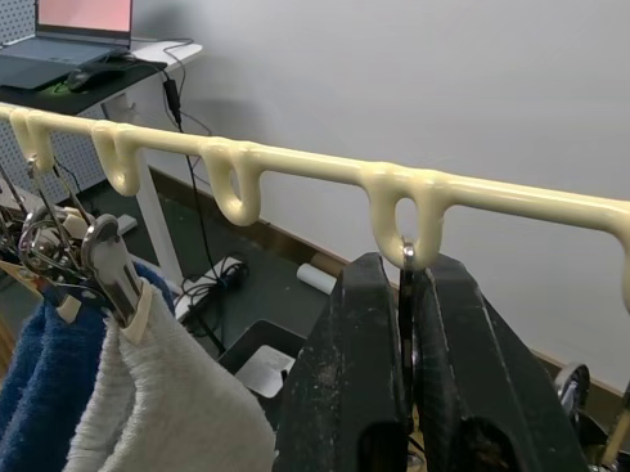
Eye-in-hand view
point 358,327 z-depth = 2.8 inches
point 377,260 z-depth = 3.4 inches
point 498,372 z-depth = 2.5 inches
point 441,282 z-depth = 3.1 inches
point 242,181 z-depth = 4.0 inches
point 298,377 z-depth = 2.7 inches
